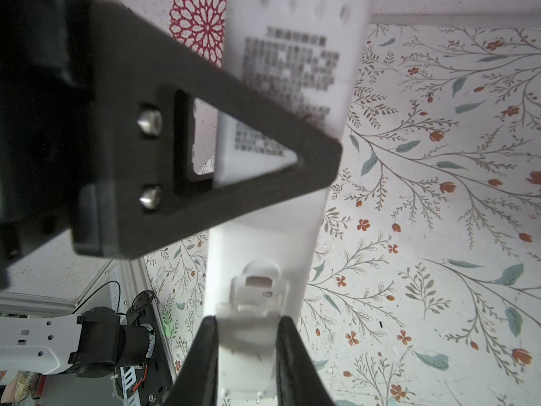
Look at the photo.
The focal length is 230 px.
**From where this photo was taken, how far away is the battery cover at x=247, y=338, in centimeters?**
Around 10.1 centimeters.

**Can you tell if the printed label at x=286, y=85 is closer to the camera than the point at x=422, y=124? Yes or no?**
Yes

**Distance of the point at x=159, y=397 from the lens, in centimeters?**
Its depth is about 37.9 centimeters.

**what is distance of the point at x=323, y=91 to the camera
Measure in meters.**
The camera is 0.081 meters from the point at x=323, y=91.

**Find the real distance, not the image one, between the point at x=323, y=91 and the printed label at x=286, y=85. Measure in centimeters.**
approx 1.3 centimeters

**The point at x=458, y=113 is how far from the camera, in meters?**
Around 0.340 meters.

